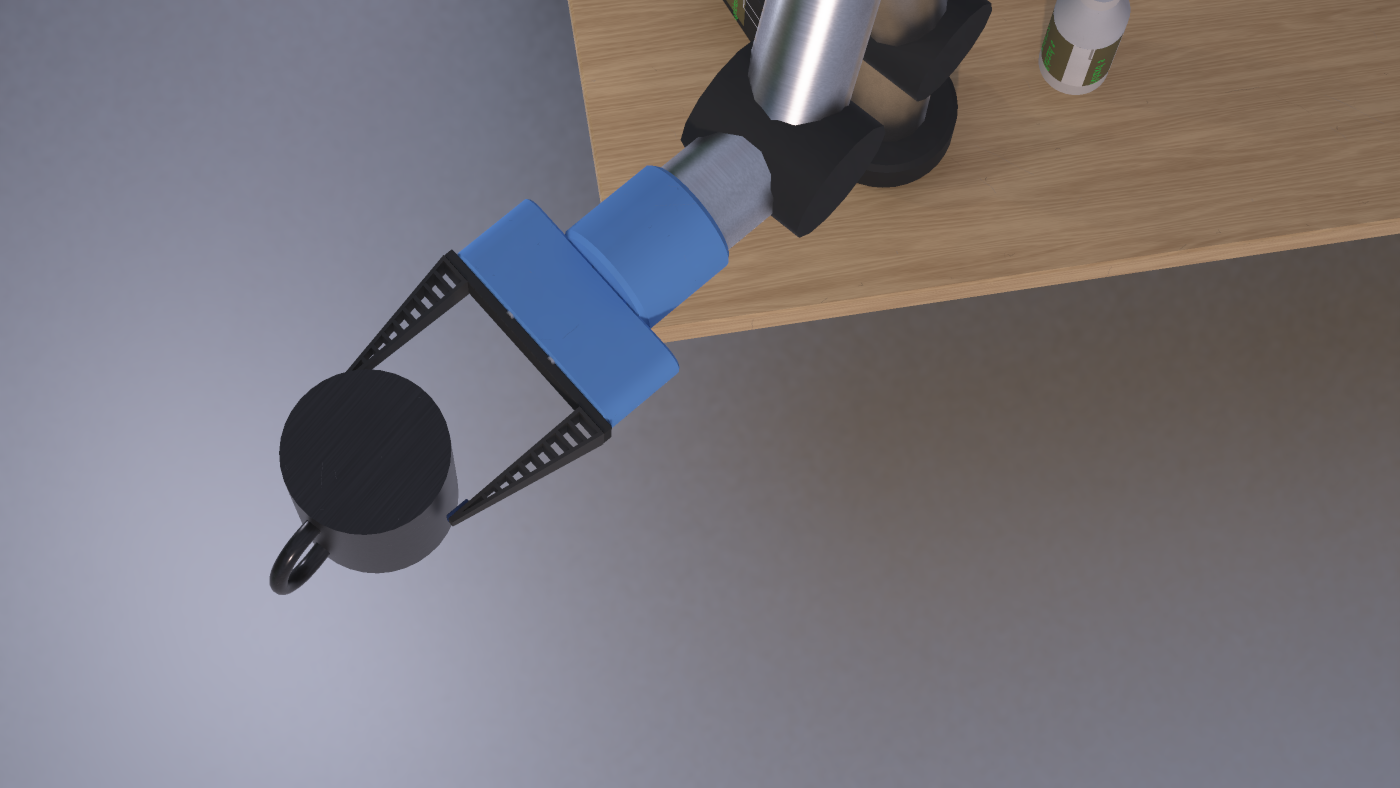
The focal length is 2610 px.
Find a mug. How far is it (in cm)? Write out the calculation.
Position in the image: (365, 476)
Endpoints: (283, 478), (458, 492)
Apparent span = √((458 - 283)² + (492 - 478)²) = 176 px
Real span ≈ 9.6 cm
Distance = focal length · real span / apparent span = 2610 · 9.6 / 176 = 142.4 cm
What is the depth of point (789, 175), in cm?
142.8
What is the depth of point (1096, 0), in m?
1.749
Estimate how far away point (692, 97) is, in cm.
186.1
